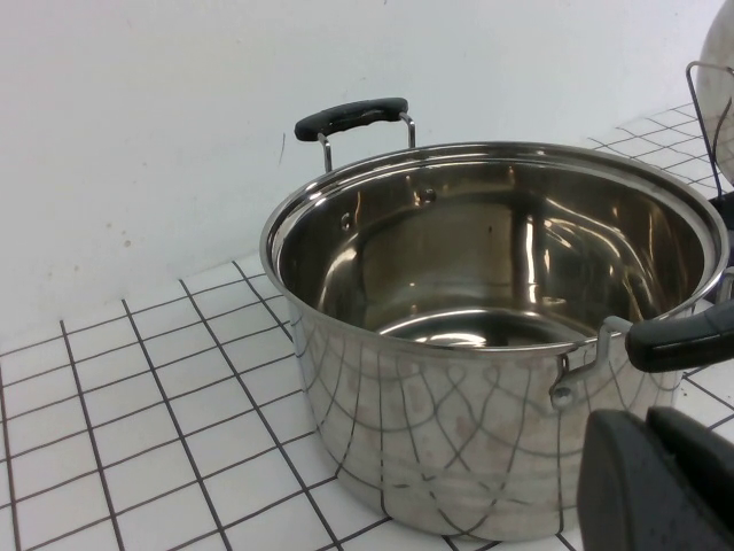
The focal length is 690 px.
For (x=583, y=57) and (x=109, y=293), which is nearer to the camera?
(x=109, y=293)

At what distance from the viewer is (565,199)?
1.413ft

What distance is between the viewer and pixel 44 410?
1.544ft

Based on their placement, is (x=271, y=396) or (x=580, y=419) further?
(x=271, y=396)

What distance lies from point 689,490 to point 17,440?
45.1cm

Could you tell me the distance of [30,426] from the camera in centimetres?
45.7

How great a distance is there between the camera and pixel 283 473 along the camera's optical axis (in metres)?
0.410

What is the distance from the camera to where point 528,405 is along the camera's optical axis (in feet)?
0.957

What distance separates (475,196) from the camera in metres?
0.461

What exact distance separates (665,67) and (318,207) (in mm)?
643

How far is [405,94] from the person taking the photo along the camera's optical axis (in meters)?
0.655

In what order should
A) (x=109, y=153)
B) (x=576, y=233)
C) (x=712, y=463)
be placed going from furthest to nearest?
(x=109, y=153), (x=576, y=233), (x=712, y=463)

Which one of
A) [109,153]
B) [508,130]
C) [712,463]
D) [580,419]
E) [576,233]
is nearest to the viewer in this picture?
[712,463]

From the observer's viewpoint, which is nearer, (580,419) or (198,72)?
(580,419)

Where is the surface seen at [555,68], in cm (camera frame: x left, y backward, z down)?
(-20.9, -75.2, -23.4)

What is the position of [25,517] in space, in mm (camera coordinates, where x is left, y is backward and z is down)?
(189, -392, 130)

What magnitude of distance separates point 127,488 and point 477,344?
243 millimetres

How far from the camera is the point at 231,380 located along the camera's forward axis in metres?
0.489

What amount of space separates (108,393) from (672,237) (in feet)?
1.222

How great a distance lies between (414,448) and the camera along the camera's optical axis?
325mm

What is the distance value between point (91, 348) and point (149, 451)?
0.447ft

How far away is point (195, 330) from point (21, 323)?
0.137 meters

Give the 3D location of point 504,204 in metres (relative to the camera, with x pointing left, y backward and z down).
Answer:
(-0.093, -0.456, -0.053)
